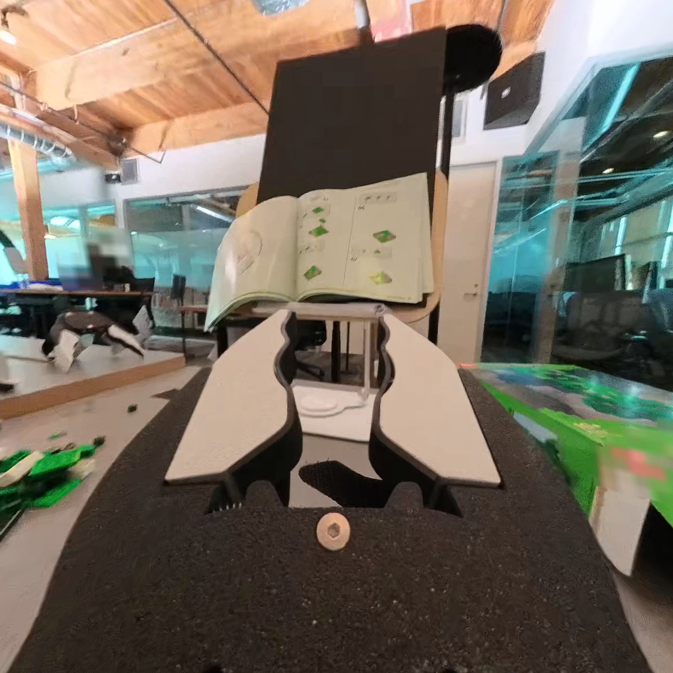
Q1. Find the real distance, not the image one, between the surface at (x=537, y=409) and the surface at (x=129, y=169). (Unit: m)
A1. 6.56

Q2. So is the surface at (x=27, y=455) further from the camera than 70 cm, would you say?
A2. No.

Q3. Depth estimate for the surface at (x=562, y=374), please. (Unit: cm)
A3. 41

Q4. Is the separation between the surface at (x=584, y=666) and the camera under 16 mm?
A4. No.

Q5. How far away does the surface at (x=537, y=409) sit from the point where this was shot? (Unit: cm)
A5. 27

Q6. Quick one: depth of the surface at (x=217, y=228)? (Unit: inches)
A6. 179

